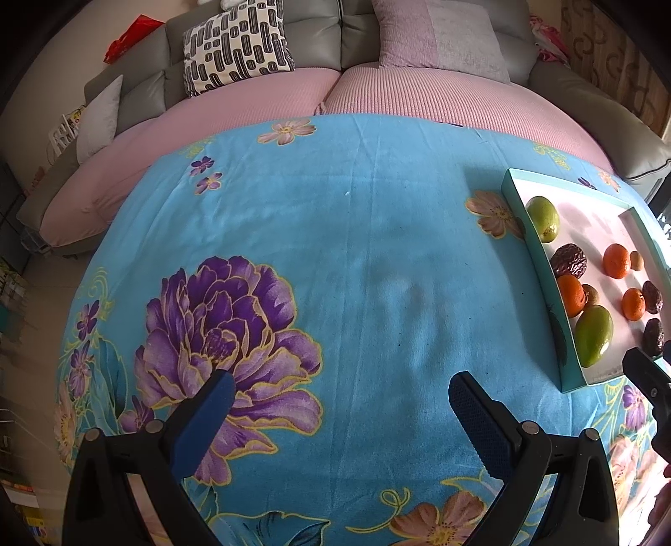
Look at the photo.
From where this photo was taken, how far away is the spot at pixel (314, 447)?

5.7 in.

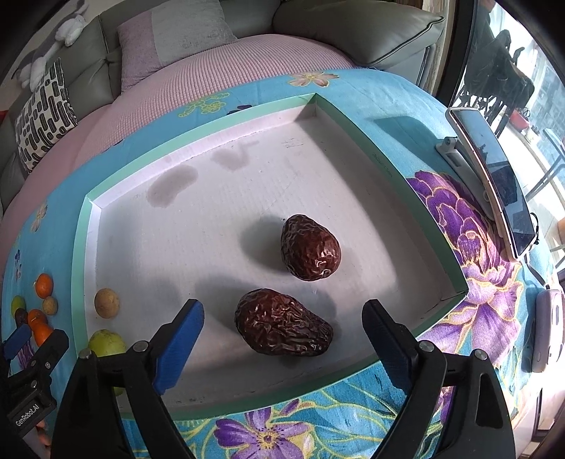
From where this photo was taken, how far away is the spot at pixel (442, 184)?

6.2 in.

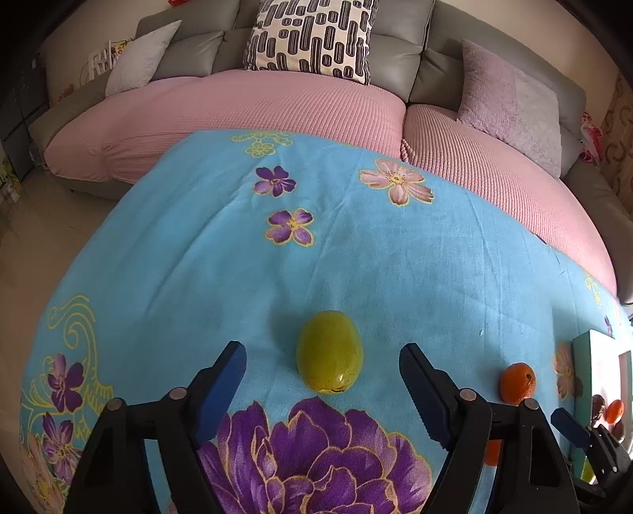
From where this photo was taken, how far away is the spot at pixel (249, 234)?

7.4 in.

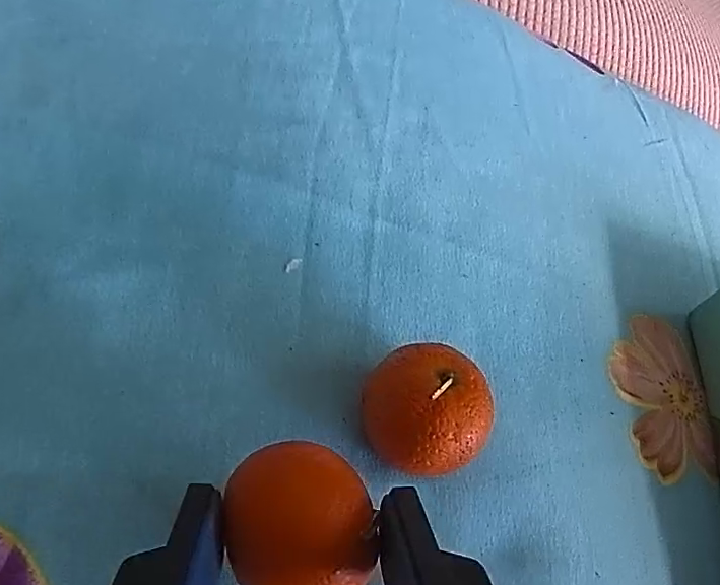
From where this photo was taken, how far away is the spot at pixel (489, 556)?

6.4 in.

